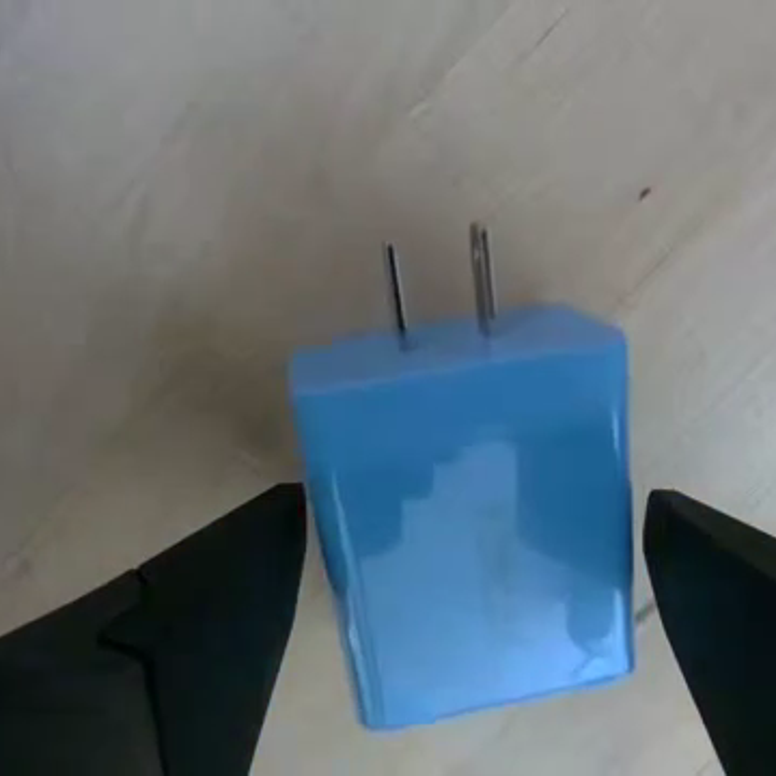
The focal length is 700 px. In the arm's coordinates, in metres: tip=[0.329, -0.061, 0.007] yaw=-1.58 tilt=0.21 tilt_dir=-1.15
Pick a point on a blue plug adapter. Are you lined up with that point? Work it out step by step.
Blue plug adapter: at (464, 507)
Where the gripper would land: (472, 516)
Error right in the picture ≈ -0.005 m
Error up in the picture ≈ 0.008 m
Picture right, in the arm's axes = (cos(yaw), sin(yaw)) = (cos(-1.58), sin(-1.58)) = (-0.009, -1.000)
Picture up, in the arm's axes = (-sin(yaw), cos(yaw)) = (1.000, -0.009)
Move = error right × picture right + error up × picture up = -0.005 × (-0.009, -1.000) + 0.008 × (1.000, -0.009) = (0.008, 0.005) m
Goal = tip + move = (0.329, -0.061) + (0.008, 0.005) = (0.337, -0.056) m
Distance to move = √(0.008² + 0.005²) = 0.009 m
Lined up (within 0.02 m)? 0.009 < 0.02, so yes
